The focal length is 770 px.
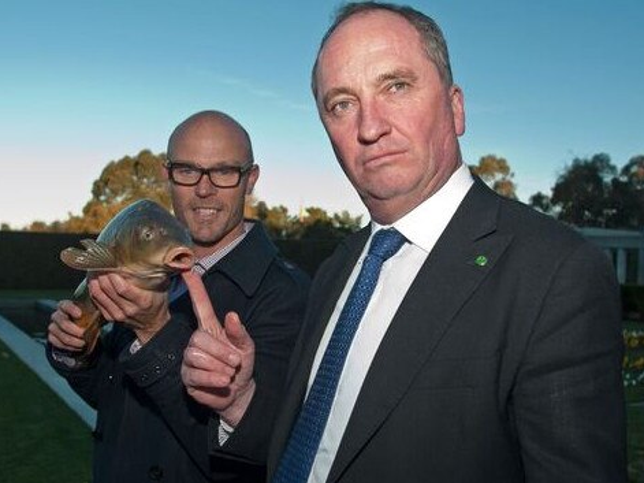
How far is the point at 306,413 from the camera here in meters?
2.01

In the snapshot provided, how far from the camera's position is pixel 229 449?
7.63 feet

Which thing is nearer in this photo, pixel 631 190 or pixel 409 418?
pixel 409 418

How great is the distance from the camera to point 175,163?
10.0ft

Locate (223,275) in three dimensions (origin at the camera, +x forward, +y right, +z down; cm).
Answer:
(288, -37, 13)

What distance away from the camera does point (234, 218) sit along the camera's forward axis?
3060mm

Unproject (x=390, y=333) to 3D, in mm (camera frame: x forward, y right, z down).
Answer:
(1847, 164, 219)

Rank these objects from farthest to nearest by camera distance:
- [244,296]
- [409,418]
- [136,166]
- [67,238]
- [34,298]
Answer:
[136,166] → [67,238] → [34,298] → [244,296] → [409,418]

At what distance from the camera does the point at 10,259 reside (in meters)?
32.5

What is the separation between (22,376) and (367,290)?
9402mm

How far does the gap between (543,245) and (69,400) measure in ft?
25.9

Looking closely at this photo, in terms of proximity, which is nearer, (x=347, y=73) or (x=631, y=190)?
(x=347, y=73)

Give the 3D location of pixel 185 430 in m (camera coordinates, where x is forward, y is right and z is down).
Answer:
(2.46, -0.44, 0.60)

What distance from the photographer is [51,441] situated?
719 cm

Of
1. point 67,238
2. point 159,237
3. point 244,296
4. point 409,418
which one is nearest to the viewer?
point 409,418

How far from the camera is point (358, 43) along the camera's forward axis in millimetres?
2015

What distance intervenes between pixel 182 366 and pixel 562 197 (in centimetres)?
5468

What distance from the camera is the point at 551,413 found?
1.59m

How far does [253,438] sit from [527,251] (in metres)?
1.03

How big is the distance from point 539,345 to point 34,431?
22.6ft

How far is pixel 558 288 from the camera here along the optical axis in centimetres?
166

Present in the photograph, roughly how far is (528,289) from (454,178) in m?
0.47
